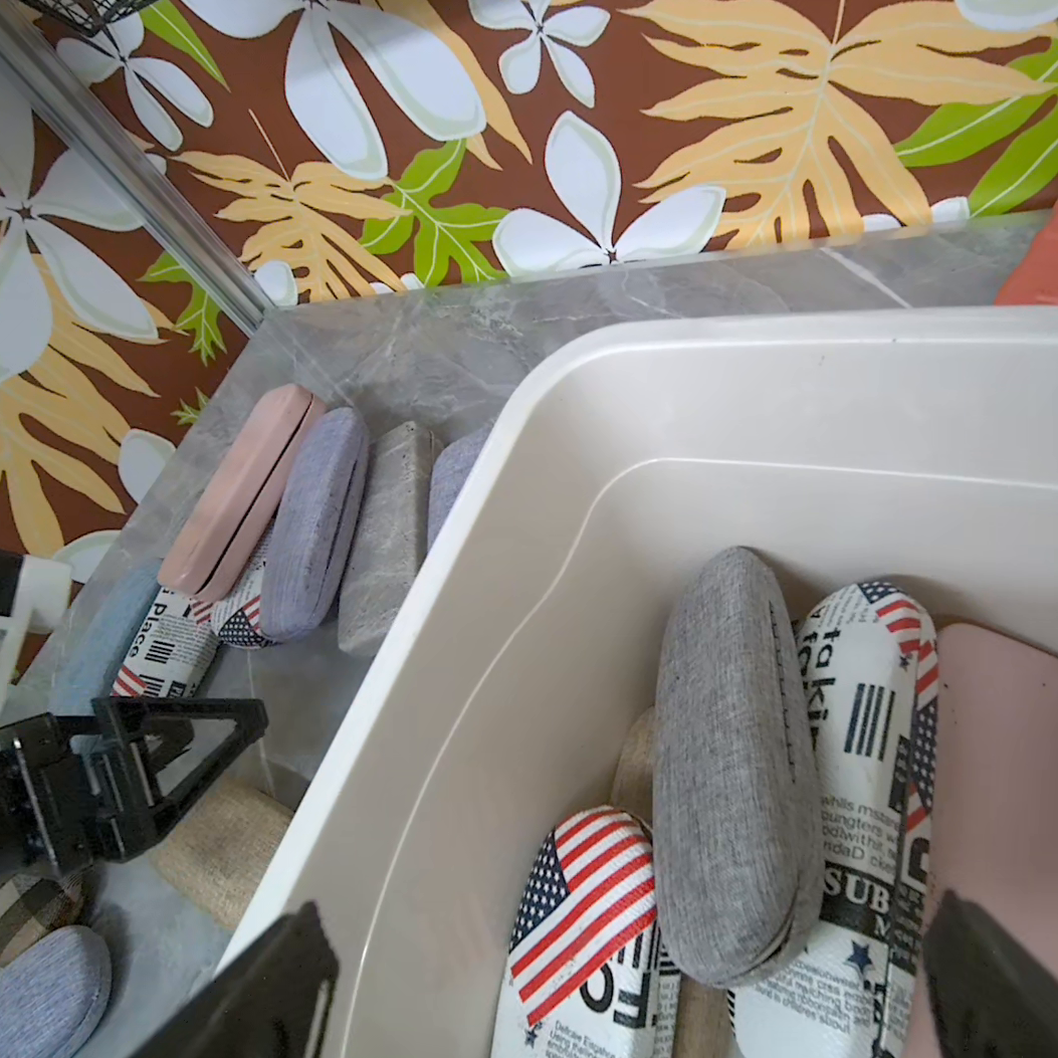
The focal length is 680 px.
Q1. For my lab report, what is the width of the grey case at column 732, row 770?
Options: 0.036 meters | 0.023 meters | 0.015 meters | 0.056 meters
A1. 0.056 meters

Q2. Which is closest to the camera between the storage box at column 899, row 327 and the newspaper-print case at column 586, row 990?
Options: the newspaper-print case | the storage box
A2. the storage box

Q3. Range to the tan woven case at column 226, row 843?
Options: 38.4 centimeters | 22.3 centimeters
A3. 38.4 centimeters

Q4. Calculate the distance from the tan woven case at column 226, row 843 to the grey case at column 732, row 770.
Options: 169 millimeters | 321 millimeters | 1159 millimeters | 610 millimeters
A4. 321 millimeters

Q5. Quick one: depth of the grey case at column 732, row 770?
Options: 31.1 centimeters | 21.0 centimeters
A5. 21.0 centimeters

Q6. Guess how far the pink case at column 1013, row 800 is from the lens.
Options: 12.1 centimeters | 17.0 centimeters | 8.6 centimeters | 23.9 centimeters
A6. 23.9 centimeters

